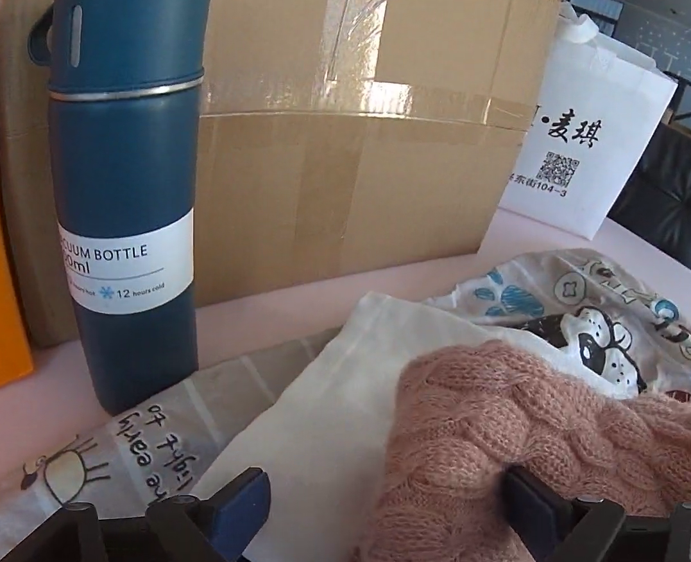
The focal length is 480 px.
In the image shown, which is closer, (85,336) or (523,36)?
(85,336)

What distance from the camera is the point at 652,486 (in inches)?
4.96

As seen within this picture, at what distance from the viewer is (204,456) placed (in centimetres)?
20.9

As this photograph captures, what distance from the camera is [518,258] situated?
17.11 inches

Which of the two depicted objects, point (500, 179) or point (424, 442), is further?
point (500, 179)

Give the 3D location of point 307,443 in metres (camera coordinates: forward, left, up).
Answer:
(0.182, 0.016, -0.064)

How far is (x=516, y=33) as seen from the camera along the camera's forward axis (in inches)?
13.48

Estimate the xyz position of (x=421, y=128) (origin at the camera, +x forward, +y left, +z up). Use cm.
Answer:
(34.7, -5.4, 11.6)

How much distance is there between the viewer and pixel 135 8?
0.14 meters

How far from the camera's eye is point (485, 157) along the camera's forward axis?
400 millimetres

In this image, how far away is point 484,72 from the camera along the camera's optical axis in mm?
347

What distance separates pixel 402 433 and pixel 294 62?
8.76 inches

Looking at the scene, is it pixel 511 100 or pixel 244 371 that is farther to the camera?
pixel 511 100

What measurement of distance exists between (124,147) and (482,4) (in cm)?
28.2

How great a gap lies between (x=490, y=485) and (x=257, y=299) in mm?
258

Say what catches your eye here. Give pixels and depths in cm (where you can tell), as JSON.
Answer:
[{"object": "folded white garment", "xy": [335, 405], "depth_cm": 22.1}, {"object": "cartoon-print cloth", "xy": [611, 315], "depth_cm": 37.0}, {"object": "blue vacuum bottle", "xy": [127, 206], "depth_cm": 17.7}, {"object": "cardboard box", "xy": [355, 110], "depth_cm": 30.8}, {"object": "white paper bag", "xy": [586, 135], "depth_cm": 49.0}, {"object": "pink cable-knit sweater", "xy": [547, 450]}]

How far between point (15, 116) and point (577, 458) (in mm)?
279

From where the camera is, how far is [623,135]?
479mm
